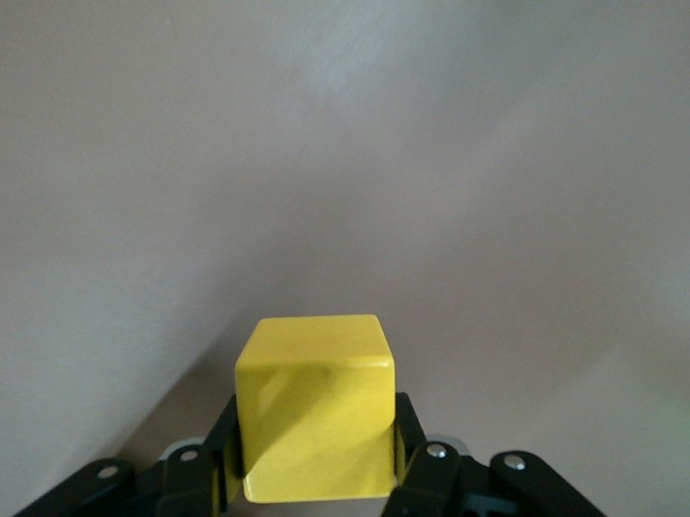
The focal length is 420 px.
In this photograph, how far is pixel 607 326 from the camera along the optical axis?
0.449 m

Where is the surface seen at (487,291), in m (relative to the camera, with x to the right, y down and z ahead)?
(0.142, 0.032, 0.424)

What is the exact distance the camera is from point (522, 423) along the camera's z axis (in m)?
0.477

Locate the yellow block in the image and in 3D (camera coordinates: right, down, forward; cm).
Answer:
[315,407], at (-1.1, 4.9, 13.8)

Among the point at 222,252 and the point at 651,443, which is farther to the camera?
the point at 651,443

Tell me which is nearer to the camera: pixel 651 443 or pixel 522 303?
pixel 522 303

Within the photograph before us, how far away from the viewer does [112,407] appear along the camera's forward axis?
42.3cm

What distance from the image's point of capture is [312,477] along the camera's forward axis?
14.0 cm

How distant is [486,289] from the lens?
42.3 centimetres

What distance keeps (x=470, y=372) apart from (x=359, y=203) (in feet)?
0.729

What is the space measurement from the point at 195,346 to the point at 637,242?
459 millimetres

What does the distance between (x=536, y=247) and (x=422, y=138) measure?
0.525ft

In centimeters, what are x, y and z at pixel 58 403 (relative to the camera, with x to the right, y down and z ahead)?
(-29.0, 14.4, 41.5)

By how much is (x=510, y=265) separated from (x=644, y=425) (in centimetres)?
28.4

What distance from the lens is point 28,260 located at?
0.372 meters

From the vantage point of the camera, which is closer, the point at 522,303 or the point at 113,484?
the point at 113,484

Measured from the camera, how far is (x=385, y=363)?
13.9 cm

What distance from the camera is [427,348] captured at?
437mm
